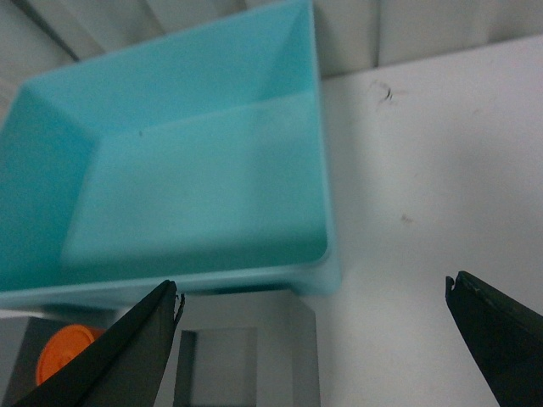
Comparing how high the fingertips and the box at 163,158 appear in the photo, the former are lower.
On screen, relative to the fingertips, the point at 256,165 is higher.
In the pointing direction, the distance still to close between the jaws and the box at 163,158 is 28.7 cm.
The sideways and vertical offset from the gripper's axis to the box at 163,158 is 13.4 cm left and 7.6 cm down.
